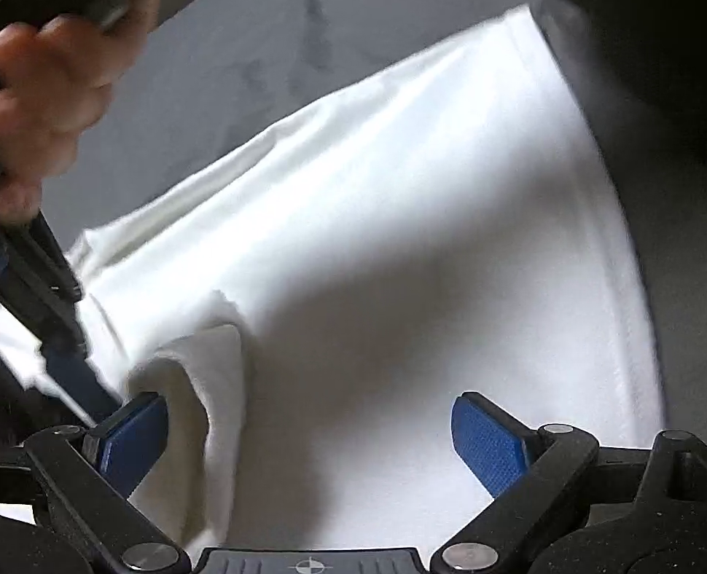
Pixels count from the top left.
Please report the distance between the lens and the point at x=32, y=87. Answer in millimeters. Looking through the camera, the point at x=32, y=87 is about 133mm away.
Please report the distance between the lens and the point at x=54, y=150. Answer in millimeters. Looking through the camera, the point at x=54, y=150 is about 156mm away.
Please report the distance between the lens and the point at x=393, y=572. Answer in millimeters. Looking through the camera, the point at x=393, y=572 is about 63mm away.
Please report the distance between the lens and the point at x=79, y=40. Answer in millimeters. Looking through the camera, the point at x=79, y=40 is about 135mm away.
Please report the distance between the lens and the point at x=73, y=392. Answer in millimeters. Looking through the camera, the point at x=73, y=392 is about 222mm away.
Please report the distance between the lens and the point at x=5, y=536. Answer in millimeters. Looking through the camera, the point at x=5, y=536 is about 57mm away.
